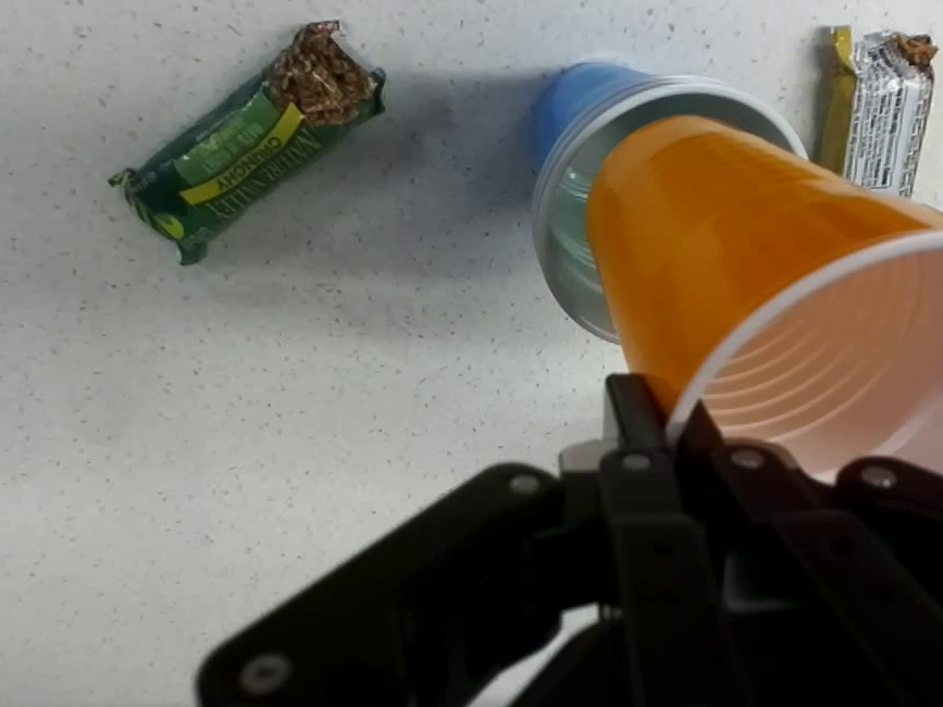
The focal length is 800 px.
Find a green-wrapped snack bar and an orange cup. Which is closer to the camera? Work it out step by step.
Green-wrapped snack bar: at (236, 172), depth ≈ 34.4 cm
Orange cup: at (704, 221), depth ≈ 17.2 cm
Comparison: 17.2 < 34.4
Closer: orange cup
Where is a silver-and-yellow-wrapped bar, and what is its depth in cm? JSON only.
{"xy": [878, 113], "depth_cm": 35.6}
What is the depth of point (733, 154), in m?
0.20
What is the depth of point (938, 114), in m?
0.38
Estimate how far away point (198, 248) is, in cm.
37.3
